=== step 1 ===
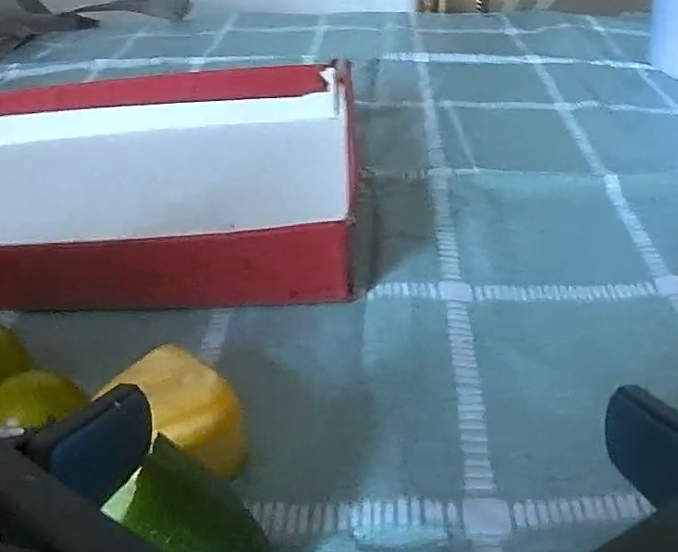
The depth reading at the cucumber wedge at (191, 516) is 0.134 metres.
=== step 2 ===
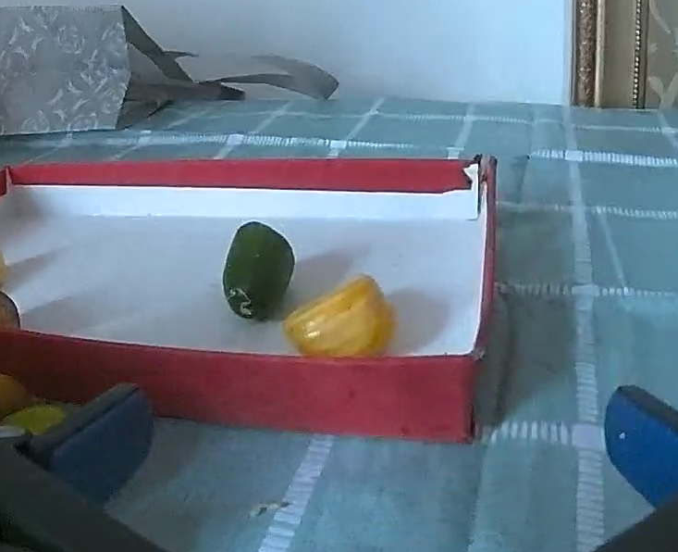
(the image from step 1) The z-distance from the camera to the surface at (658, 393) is 0.211 metres.
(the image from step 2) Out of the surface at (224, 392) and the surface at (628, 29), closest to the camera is the surface at (224, 392).
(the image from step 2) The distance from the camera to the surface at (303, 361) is 0.214 metres.
